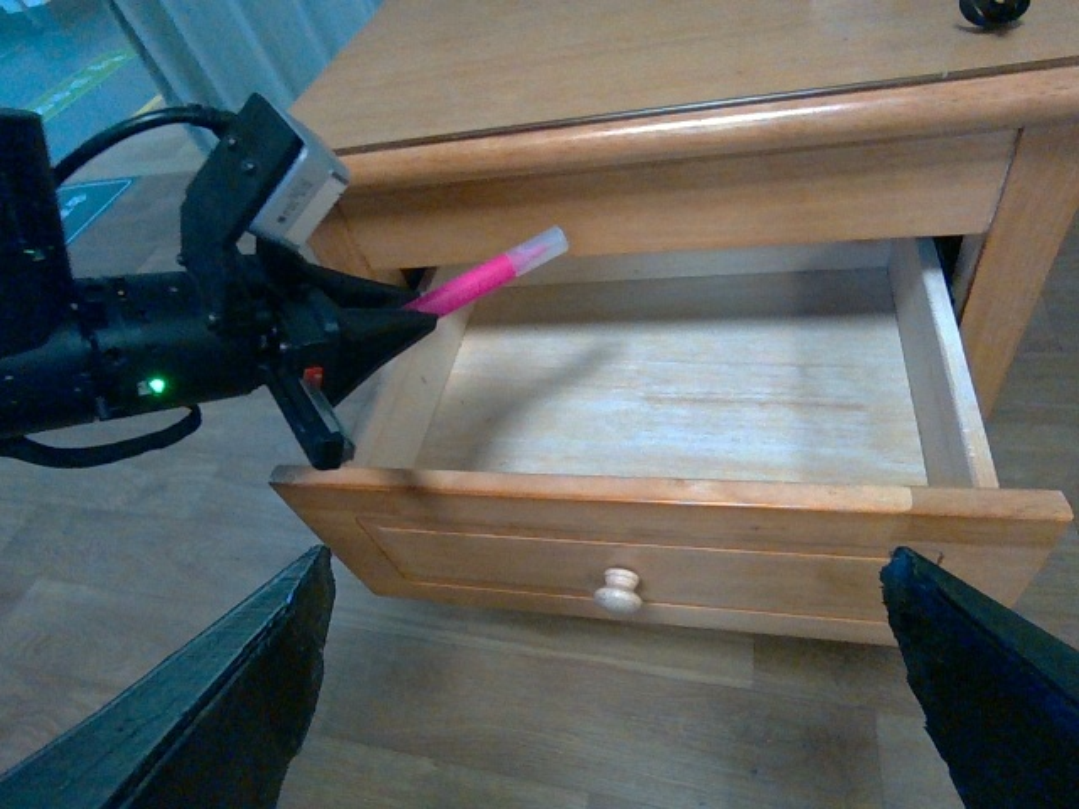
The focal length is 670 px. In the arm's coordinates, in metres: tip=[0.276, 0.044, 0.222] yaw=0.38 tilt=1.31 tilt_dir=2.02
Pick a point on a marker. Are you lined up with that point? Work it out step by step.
Marker: at (479, 275)
Spot straight below the gripper: below the picture
Error right in the picture ≈ -0.068 m
Error up in the picture ≈ 0.248 m
Picture right, in the arm's axes = (cos(yaw), sin(yaw)) = (cos(0.38), sin(0.38)) = (0.929, 0.371)
Picture up, in the arm's axes = (-sin(yaw), cos(yaw)) = (-0.371, 0.929)
Move = error right × picture right + error up × picture up = -0.068 × (0.929, 0.371) + 0.248 × (-0.371, 0.929) = (-0.155, 0.205) m
Target = tip + move = (0.276, 0.044) + (-0.155, 0.205) = (0.121, 0.249) m
Length of the move = √((-0.155)² + 0.205²) = 0.257 m
Lined up (within 0.02 m)? 0.257 ≥ 0.02, so no
